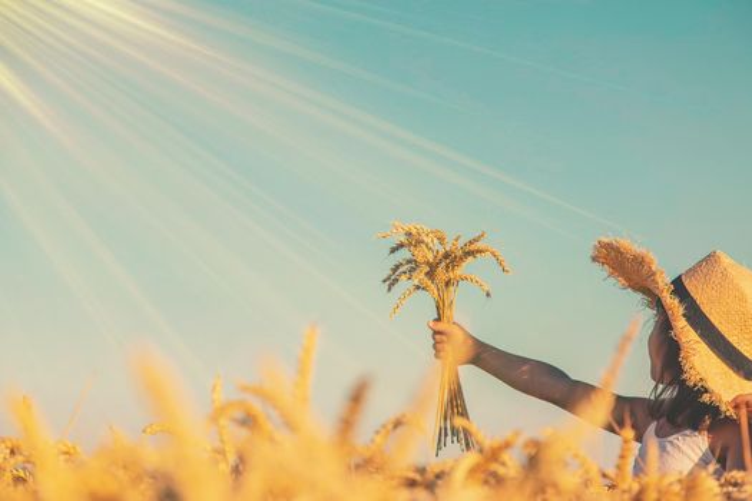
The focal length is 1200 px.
- If I'm looking through this camera, how far away is the white dress?
- Approximately 6.9 feet.
- camera to the hat brim distance pls
- 6.9 feet or so.
- how far away is the point at (675, 344) from the camera in this shot
- Close to 7.0 feet.
- Can you measure the point at (729, 314) to the hat brim seen at (689, 341)?
- I'd say 0.3 feet.
- depth from camera for the point at (729, 314)
- 6.9 feet, roughly.
